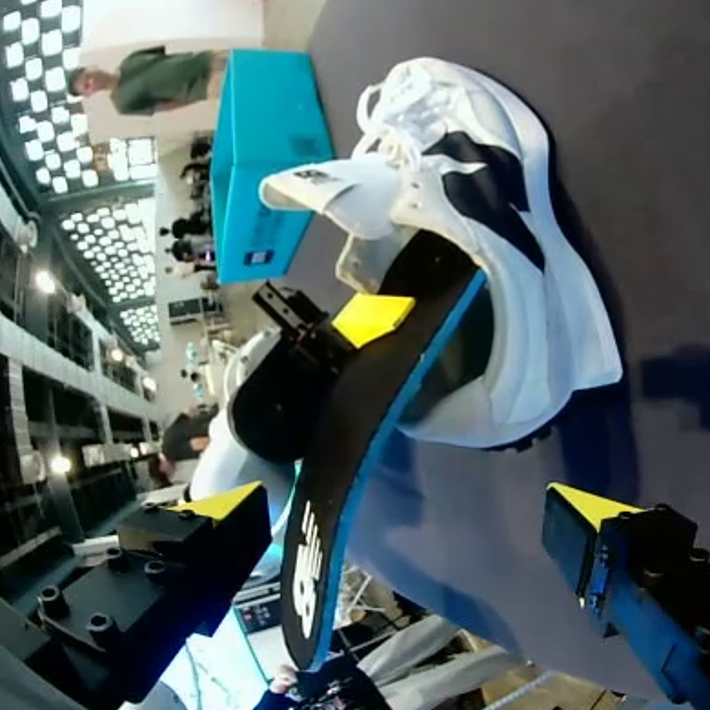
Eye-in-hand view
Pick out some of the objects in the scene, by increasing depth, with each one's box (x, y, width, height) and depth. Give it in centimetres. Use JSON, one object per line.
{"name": "white sneaker", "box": [260, 58, 363, 390], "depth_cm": 19.8}
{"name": "teal box", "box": [211, 49, 122, 235], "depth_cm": 44.7}

